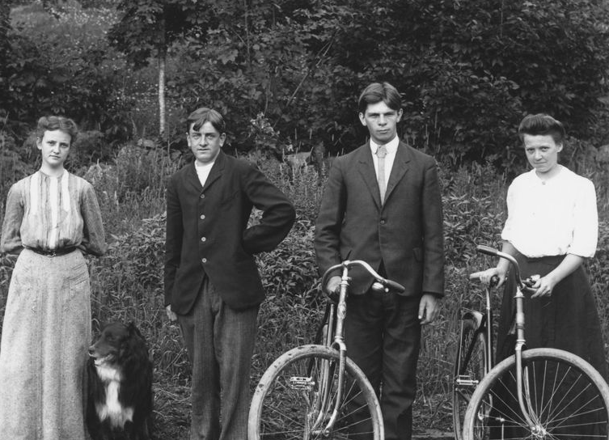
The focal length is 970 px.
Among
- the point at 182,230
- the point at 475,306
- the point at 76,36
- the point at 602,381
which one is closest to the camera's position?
the point at 602,381

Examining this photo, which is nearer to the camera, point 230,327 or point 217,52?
point 230,327

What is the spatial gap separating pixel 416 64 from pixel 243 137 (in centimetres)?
243

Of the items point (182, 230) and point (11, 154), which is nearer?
point (182, 230)

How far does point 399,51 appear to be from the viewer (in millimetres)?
11962

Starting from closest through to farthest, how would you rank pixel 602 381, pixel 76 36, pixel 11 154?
1. pixel 602 381
2. pixel 11 154
3. pixel 76 36

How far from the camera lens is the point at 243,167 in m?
5.58

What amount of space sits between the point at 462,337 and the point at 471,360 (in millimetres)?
1412

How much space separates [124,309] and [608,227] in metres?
4.76

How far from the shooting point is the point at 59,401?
5.81 meters

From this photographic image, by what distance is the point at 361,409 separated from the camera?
17.0ft

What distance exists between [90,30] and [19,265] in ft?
51.1

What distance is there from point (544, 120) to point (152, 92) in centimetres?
1052

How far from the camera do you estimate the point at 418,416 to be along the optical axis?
691cm

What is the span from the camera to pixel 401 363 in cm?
537

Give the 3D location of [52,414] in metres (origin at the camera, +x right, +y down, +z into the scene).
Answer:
(-1.49, 1.15, 5.77)

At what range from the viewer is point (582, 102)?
1289cm

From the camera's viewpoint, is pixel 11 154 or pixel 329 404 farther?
pixel 11 154

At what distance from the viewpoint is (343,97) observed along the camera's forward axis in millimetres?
12115

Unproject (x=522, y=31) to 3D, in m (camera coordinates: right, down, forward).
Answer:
(2.71, -2.35, 12.09)

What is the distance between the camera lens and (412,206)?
17.6ft

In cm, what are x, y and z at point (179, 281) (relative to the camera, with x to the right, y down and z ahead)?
(-71, 35, 555)

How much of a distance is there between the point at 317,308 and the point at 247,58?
4280mm
